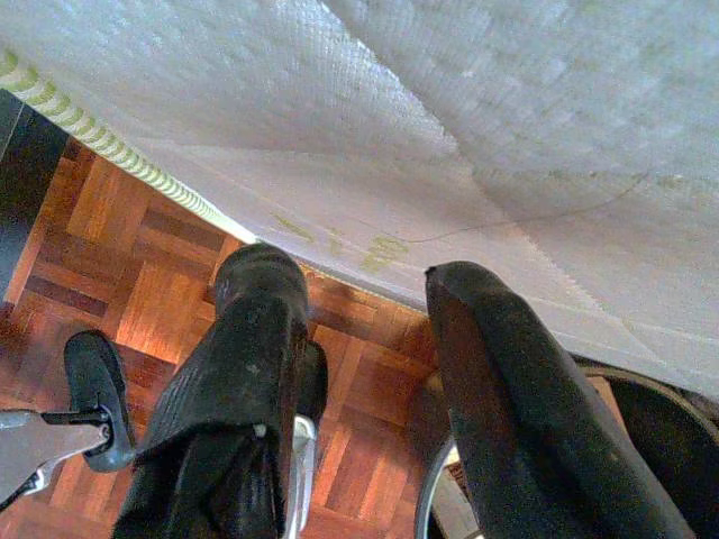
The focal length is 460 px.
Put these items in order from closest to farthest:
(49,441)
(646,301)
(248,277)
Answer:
(248,277), (646,301), (49,441)

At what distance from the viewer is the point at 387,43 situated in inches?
2.66

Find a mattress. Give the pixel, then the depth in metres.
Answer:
[449, 101], 0.075 metres

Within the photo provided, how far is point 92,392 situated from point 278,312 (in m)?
0.726

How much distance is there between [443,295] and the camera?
3.79 inches

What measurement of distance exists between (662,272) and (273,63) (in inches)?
3.91

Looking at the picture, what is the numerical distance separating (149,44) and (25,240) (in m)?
0.754

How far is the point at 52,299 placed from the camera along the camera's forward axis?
69.4 centimetres

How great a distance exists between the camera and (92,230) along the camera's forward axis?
0.687 metres

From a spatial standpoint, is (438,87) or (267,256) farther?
(267,256)

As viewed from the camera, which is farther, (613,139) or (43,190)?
(43,190)

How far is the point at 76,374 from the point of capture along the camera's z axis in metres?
0.674

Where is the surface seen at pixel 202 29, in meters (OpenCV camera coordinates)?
(-0.028, -0.042, 0.080)

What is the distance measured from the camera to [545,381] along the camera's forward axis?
0.201 ft

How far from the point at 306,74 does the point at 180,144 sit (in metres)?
0.109

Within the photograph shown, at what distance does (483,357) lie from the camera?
7.0 centimetres

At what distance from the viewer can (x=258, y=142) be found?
12.8cm

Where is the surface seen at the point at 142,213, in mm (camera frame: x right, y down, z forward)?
(-328, -76, 682)
